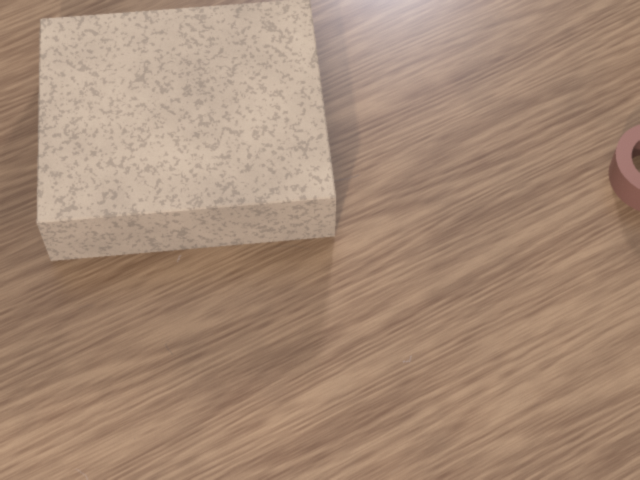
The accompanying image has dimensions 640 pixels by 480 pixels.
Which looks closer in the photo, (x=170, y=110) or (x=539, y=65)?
(x=170, y=110)

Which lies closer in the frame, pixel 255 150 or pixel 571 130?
pixel 255 150

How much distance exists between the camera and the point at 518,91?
2.356ft

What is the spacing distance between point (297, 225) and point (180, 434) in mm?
128

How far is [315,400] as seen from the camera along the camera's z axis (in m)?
0.62

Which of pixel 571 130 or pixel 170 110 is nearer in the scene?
pixel 170 110

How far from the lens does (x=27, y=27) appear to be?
740mm

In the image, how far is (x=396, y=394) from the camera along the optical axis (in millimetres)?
620

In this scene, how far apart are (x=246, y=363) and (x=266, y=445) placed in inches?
1.82

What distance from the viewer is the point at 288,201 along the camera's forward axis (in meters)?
0.63

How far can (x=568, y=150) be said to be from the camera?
2.286ft

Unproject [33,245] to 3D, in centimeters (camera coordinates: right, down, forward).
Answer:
(-15.7, 0.3, 66.3)

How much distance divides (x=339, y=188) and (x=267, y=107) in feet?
0.21

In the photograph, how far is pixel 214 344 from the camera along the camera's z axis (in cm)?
63.3

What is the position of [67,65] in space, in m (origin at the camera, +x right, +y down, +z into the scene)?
(-0.140, -0.097, 0.674)

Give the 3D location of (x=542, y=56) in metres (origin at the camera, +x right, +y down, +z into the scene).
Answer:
(0.134, -0.111, 0.732)

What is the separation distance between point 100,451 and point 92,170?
5.77 inches

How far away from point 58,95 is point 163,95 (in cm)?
5.7

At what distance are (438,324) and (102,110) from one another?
215 millimetres

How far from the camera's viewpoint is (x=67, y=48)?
2.230 ft

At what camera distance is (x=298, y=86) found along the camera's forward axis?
2.190 ft
